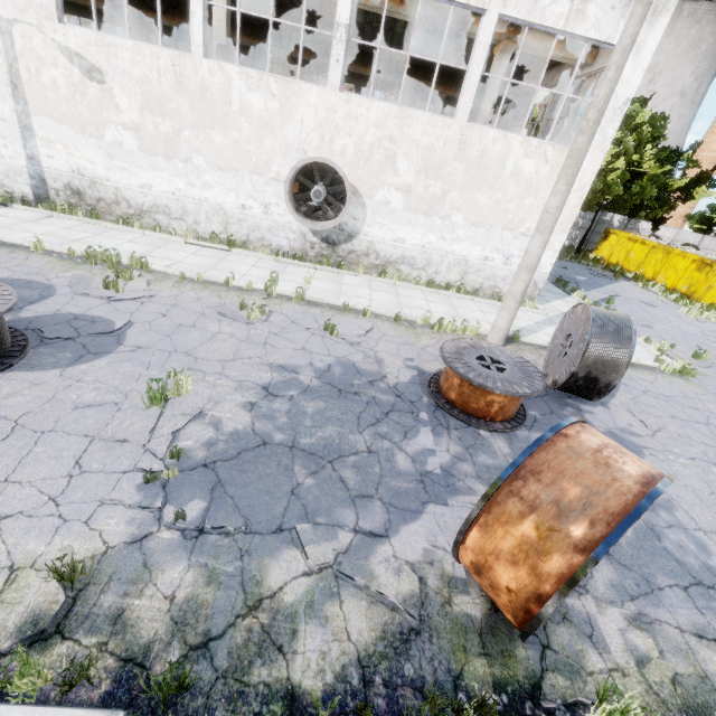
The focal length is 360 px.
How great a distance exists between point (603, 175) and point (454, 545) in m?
33.0

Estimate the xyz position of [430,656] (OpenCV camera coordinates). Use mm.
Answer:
(684, 2825, 3393)

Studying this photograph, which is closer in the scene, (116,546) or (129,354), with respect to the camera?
(116,546)

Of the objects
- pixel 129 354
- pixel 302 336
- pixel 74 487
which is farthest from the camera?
pixel 302 336

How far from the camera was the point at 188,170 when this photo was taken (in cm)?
1212

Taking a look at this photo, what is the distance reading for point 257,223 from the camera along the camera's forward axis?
42.4 ft

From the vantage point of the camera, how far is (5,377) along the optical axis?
5379mm

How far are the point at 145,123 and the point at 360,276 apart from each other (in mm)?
8414

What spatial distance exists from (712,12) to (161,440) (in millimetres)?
123929

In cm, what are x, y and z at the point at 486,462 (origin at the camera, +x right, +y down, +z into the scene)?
(211, 172, 589)

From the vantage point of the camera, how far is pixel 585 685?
3.41 metres

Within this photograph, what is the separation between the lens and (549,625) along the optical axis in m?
3.85

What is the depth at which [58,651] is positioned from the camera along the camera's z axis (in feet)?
9.53

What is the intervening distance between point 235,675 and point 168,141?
46.1 ft

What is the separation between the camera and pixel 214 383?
20.5 ft

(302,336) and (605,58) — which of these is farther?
(605,58)

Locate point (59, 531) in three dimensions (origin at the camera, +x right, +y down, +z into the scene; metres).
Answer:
(-3.07, 1.79, 3.68)

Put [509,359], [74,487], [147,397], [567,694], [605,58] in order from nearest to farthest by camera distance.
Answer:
[567,694], [74,487], [147,397], [509,359], [605,58]

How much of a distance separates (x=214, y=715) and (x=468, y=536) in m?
2.49

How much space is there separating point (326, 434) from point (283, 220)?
9687 millimetres

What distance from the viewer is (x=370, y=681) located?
314 cm

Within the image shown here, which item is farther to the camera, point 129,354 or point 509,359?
point 509,359

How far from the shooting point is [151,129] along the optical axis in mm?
11539
